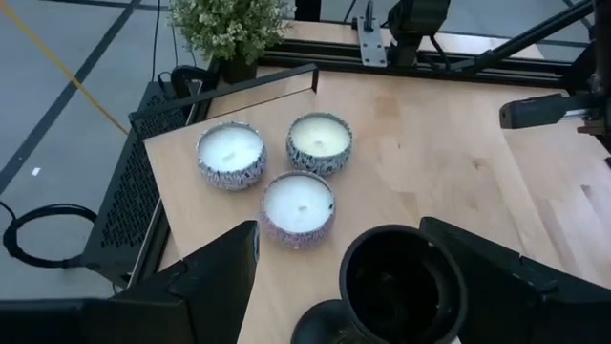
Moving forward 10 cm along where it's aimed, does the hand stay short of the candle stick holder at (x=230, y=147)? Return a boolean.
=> True
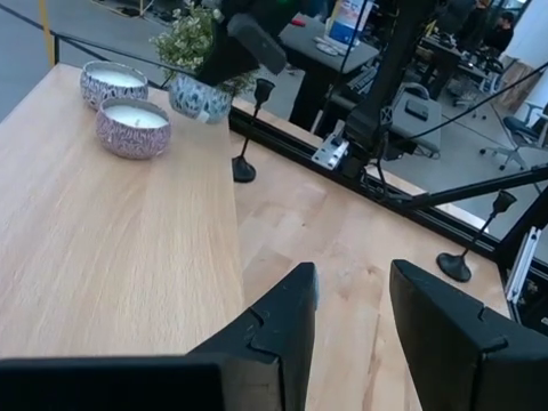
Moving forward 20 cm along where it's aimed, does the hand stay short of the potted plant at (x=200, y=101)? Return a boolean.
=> True
